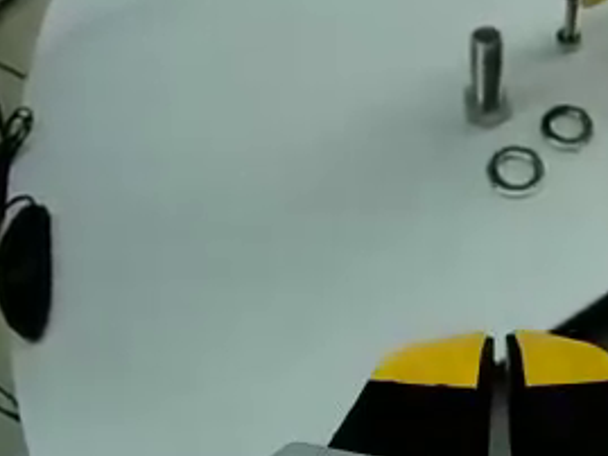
If you measured from the camera, would pixel (x=109, y=285) or the thicker metal cylinder seen at (x=484, y=73) be closer? the thicker metal cylinder seen at (x=484, y=73)
what is distance between the thin stud seen at (x=572, y=23) and pixel (x=279, y=111)
Answer in metres. approx. 0.231 m
Work out how far the white table seen at (x=258, y=68) is from the camera's viewpoint. Answer in metres. approx. 0.386 m
Camera distance of pixel (x=145, y=109) in metres? approx. 0.413 m
